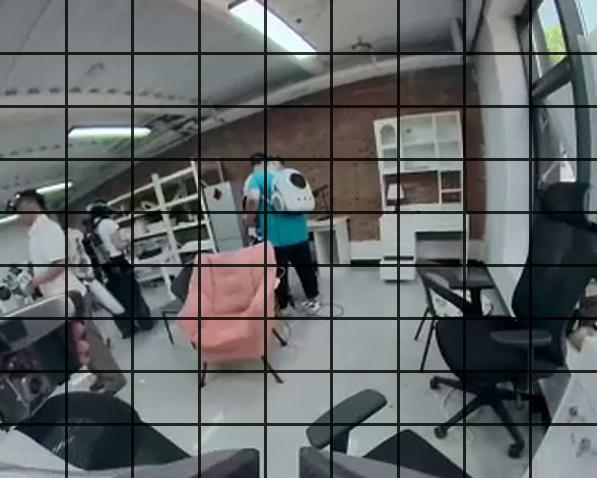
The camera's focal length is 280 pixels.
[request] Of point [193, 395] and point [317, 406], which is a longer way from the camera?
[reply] Point [193, 395].
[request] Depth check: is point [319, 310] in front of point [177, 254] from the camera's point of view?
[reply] Yes.
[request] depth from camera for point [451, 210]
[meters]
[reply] 3.65 m.
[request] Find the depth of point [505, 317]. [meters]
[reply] 1.42 m.
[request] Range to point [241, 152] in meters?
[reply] 5.09 m.
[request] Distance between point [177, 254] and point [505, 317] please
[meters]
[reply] 5.18 m.
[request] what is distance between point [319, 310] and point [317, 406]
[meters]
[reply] 1.51 m.
